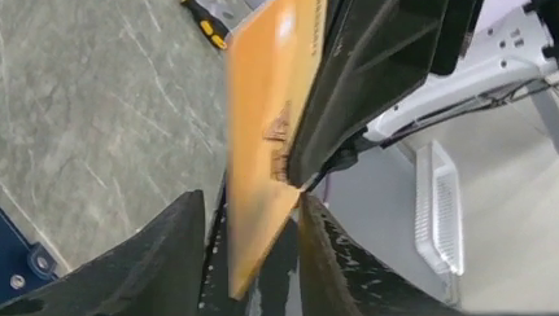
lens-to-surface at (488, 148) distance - 128 cm
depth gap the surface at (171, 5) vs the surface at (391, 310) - 59 cm
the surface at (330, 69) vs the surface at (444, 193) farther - the surface at (444, 193)
